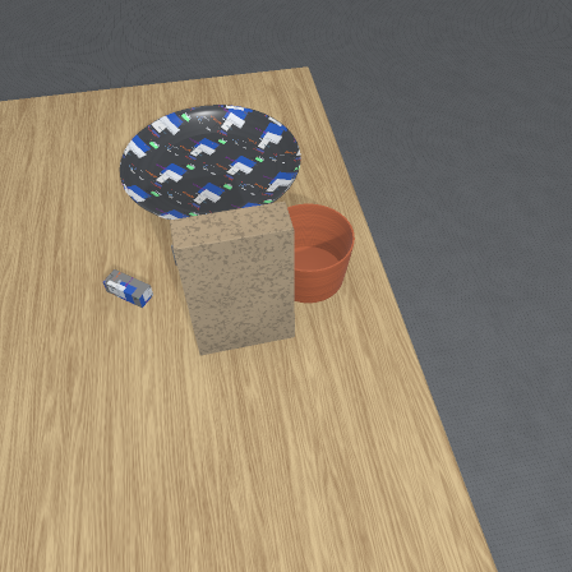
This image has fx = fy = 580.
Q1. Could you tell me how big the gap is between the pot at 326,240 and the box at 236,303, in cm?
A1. 0.9 cm

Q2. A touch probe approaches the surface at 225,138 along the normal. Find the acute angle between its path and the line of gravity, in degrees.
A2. 1 deg

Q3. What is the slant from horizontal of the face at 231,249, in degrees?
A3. 90 deg

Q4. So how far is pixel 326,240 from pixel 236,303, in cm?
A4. 17.9 cm

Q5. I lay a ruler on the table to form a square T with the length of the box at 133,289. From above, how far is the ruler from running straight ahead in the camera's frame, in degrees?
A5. 28 deg

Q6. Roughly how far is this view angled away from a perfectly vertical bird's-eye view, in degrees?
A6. 37 deg

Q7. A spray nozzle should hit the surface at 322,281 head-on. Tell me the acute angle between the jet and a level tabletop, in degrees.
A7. 7 deg

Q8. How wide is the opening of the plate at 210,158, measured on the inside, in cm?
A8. 24.2 cm

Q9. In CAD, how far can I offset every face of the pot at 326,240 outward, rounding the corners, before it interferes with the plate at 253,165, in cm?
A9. 5.5 cm

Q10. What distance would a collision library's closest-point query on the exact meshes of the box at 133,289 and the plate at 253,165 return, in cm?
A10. 9.0 cm

